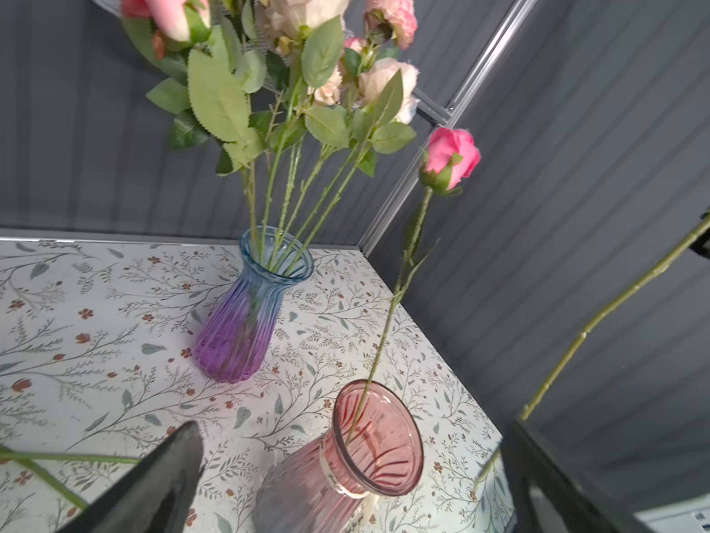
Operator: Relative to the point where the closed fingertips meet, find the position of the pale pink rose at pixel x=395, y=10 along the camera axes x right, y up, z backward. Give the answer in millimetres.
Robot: (54, 341, -281)
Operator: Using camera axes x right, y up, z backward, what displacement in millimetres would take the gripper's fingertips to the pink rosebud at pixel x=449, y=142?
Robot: (95, 160, -201)
